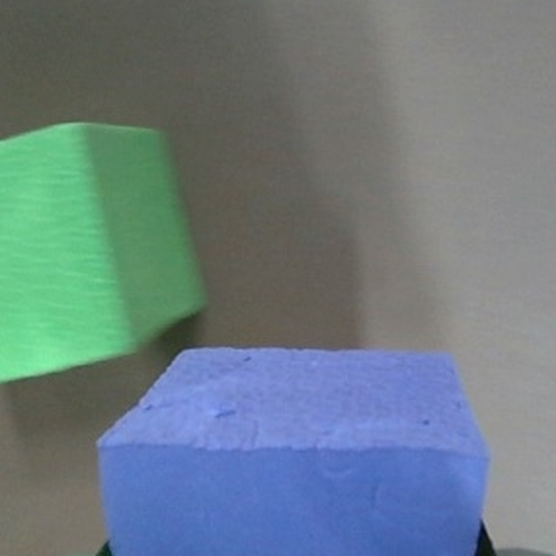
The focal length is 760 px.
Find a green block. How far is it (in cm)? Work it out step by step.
Pixel: (38, 256)
Edge pixels: (8, 140), (65, 367)
Apparent size = sqrt((65 - 8)^2 + (367 - 140)^2) = 234 px
Real size: about 6.0 cm
Depth = focal length * real size / apparent size = 760 * 6.0 / 234 = 19.5 cm
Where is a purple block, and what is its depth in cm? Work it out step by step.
Pixel: (295, 492)
Edge pixels: (108, 522), (478, 522)
Apparent size = 478 - 108 = 370 px
Real size: about 5.5 cm
Depth = focal length * real size / apparent size = 760 * 5.5 / 370 = 11.3 cm
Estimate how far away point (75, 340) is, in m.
0.193
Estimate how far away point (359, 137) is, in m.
0.240
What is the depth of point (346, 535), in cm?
11.0
